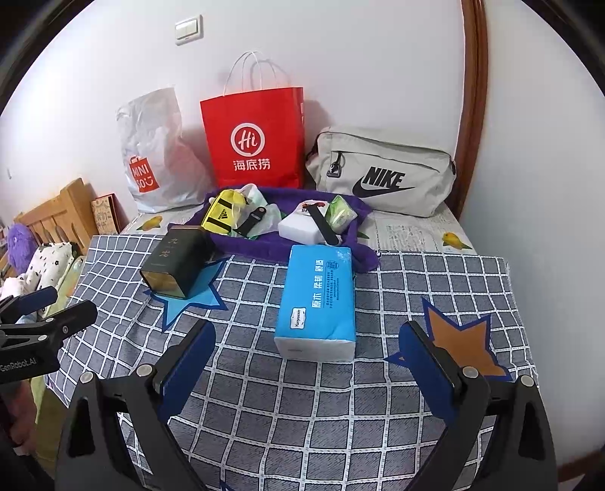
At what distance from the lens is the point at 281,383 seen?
24.2cm

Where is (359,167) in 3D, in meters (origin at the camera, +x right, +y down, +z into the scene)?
(0.114, -0.199, 0.480)

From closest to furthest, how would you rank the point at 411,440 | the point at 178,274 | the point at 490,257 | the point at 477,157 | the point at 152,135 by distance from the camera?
the point at 411,440 → the point at 178,274 → the point at 490,257 → the point at 152,135 → the point at 477,157

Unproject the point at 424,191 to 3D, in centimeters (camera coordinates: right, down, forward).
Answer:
(26.9, -15.0, 47.2)

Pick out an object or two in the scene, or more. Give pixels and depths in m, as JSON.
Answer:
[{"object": "purple towel", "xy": [264, 247], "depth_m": 0.381}]

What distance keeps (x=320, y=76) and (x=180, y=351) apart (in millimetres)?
649

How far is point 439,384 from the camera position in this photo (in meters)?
0.064

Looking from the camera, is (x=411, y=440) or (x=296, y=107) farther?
(x=296, y=107)

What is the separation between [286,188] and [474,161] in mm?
568

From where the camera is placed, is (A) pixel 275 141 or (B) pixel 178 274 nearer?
(B) pixel 178 274

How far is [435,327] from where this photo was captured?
0.289 m

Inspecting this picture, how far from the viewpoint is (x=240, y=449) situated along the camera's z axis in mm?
177

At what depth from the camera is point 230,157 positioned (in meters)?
0.514

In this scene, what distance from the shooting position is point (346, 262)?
0.311m

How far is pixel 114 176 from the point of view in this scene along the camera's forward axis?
0.639 meters

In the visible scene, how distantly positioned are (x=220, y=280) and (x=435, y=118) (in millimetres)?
696

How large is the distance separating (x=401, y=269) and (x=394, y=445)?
0.271 meters

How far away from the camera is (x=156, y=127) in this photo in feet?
1.282
